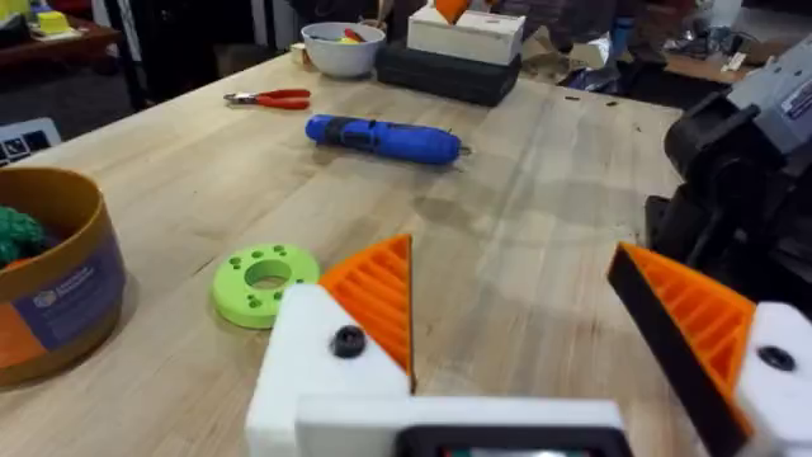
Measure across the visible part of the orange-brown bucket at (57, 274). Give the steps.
Physical span ~ 14.5 cm
Edge pixels: (63, 170), (63, 368)
Apparent span = 368 - 170 = 198 px
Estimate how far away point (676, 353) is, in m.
0.154
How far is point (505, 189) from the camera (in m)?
0.567
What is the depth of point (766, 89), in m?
0.367
